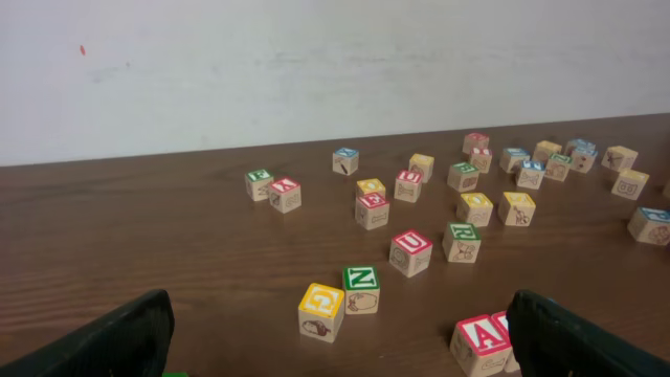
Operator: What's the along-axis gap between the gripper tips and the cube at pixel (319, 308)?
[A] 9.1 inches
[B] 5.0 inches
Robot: B
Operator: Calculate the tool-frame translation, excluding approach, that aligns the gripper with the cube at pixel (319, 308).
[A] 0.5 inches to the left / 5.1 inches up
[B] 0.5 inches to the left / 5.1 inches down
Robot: B
